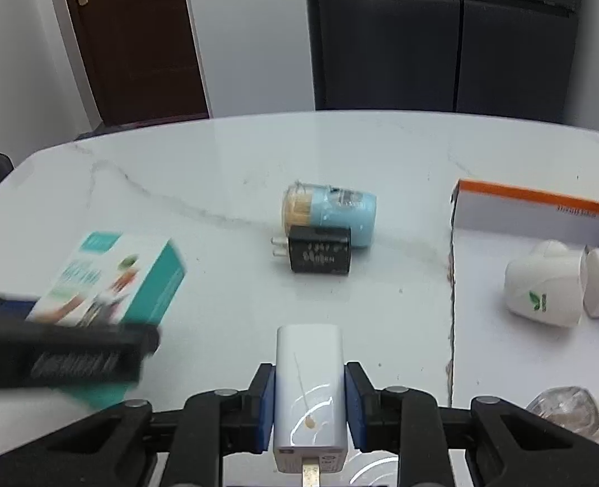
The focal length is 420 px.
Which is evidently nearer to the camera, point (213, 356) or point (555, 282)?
point (555, 282)

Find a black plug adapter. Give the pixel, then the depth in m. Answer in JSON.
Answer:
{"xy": [318, 251], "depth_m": 0.305}

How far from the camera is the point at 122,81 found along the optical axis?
85.11 inches

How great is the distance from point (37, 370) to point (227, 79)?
125.5 cm

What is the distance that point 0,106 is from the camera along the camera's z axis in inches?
61.27

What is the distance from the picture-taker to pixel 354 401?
10.7cm

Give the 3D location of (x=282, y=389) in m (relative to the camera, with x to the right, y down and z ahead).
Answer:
(-0.005, 0.044, 0.122)

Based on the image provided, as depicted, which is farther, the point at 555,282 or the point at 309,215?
the point at 309,215

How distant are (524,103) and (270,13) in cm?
86.2

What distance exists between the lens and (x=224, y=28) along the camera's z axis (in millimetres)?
1128

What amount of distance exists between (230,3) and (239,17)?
0.05 m

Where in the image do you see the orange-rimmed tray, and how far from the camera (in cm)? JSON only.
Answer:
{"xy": [528, 216], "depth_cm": 31.5}

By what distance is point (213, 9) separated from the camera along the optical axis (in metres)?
1.09

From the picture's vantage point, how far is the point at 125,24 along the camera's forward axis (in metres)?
1.92

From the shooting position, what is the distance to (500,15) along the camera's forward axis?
3.349 ft

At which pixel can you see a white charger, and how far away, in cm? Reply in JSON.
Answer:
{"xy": [311, 379], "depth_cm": 12.5}

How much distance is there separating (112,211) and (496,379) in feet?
1.30

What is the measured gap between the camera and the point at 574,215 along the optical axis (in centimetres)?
30.0

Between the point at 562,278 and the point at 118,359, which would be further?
the point at 562,278

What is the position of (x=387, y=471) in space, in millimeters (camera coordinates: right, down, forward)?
(47, 121, 196)

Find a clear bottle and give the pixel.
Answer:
[565,407]

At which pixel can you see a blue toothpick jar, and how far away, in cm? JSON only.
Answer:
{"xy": [331, 214], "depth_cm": 31.4}
